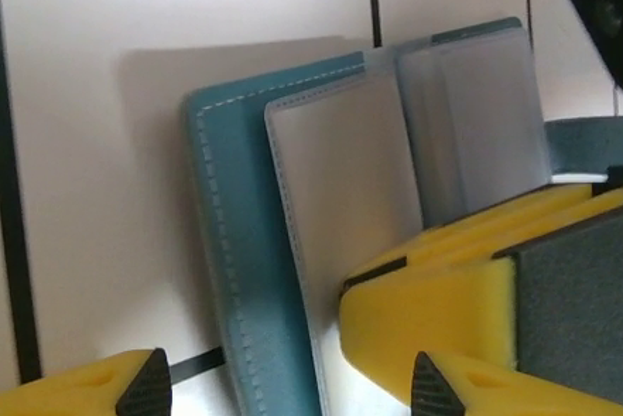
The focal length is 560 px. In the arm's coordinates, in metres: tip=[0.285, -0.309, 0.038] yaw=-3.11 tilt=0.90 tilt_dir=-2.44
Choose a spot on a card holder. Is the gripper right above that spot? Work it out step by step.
Card holder: at (236, 299)
Going straight down, the gripper lands at: (228, 357)
Gap right in the picture ≈ 0.001 m
Gap up in the picture ≈ 0.010 m
Picture right, in the arm's axes = (cos(yaw), sin(yaw)) = (cos(-3.11), sin(-3.11)) = (-1.000, -0.032)
Picture up, in the arm's axes = (-sin(yaw), cos(yaw)) = (0.032, -1.000)
Move = gap right * picture right + gap up * picture up = 0.001 * (-1.000, -0.032) + 0.010 * (0.032, -1.000) = (-0.001, -0.010) m
Target = tip + move = (0.285, -0.309) + (-0.001, -0.010) = (0.284, -0.319) m
Length of the move = sqrt((-0.001)^2 + (-0.010)^2) = 0.010 m
Lined up (within 0.02 m)? 0.010 < 0.02, so yes
